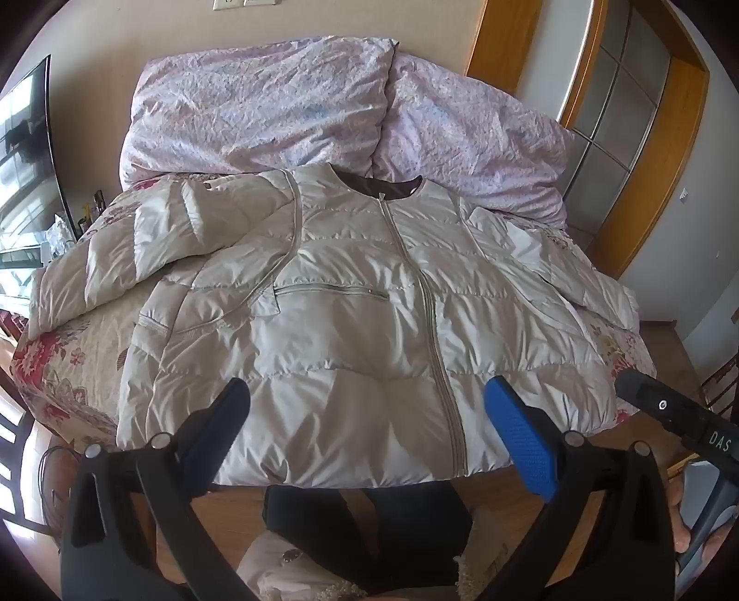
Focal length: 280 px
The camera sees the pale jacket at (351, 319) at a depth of twenty-six centimetres.
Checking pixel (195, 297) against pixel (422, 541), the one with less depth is pixel (195, 297).
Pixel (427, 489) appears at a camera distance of thirty-eight centimetres.
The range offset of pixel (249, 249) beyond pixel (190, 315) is eight centimetres.
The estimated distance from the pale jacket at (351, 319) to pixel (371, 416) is nine centimetres.
